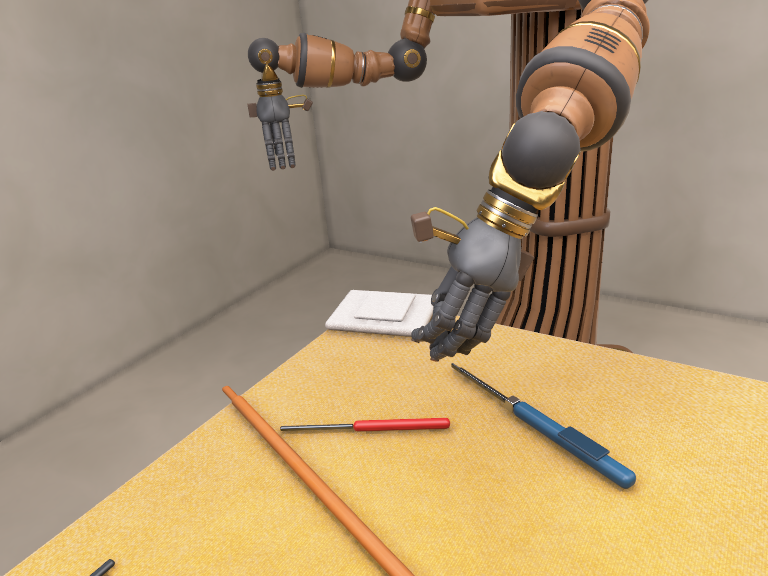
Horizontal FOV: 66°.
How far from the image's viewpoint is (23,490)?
5.924 ft

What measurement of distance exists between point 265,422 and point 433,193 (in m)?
2.253

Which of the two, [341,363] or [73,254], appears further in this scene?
[73,254]

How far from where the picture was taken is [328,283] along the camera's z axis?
9.840ft

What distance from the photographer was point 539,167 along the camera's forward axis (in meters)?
0.572

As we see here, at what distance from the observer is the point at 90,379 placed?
89.93 inches

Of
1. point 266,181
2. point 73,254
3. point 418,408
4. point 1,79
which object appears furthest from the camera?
point 266,181

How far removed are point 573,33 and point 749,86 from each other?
1846 mm

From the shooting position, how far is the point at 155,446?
194.5cm

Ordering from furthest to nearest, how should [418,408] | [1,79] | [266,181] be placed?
1. [266,181]
2. [1,79]
3. [418,408]

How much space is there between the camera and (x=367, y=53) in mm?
1396

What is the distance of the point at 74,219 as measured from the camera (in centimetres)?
212.1

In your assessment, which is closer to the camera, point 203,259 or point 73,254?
point 73,254

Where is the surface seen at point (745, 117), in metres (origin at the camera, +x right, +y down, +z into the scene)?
(1.292, -0.609, 2.101)

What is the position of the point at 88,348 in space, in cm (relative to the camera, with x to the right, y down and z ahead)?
(-113.3, 23.2, 225.5)

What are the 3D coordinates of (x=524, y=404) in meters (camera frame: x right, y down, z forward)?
(0.187, 0.155, 0.785)

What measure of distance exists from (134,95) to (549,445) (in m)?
2.108

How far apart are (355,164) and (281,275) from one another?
27.83 inches

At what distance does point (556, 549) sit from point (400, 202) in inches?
100.44

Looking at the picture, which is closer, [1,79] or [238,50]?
[1,79]

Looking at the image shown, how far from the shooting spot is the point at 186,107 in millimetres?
2442

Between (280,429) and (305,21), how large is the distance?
8.567 feet

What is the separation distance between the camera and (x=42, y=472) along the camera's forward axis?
187.3cm
